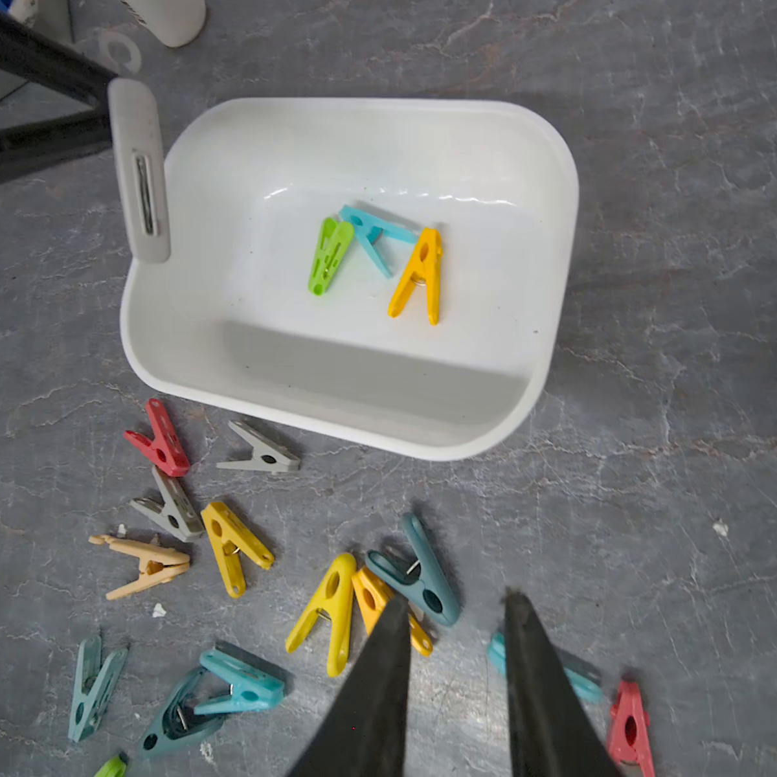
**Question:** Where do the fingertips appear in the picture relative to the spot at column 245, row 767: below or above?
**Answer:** Above.

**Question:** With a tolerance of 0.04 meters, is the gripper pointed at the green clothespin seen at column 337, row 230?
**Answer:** No.

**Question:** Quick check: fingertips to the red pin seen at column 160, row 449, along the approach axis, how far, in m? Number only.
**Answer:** 0.181

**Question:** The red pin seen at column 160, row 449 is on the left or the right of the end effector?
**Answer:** left

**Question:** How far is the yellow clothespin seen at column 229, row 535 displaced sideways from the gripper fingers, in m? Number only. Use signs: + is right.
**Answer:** -0.137

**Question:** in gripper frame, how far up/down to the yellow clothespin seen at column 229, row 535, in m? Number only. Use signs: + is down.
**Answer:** 0.115

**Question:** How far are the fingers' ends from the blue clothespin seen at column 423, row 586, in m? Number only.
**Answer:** 0.148

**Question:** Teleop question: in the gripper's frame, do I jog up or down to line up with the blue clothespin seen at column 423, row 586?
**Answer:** down

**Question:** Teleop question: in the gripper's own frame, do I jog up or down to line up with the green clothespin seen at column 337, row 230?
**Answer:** up

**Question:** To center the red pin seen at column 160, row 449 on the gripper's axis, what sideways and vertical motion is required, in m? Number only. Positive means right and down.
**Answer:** -0.196, 0.085

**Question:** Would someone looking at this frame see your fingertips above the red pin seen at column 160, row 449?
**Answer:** No.

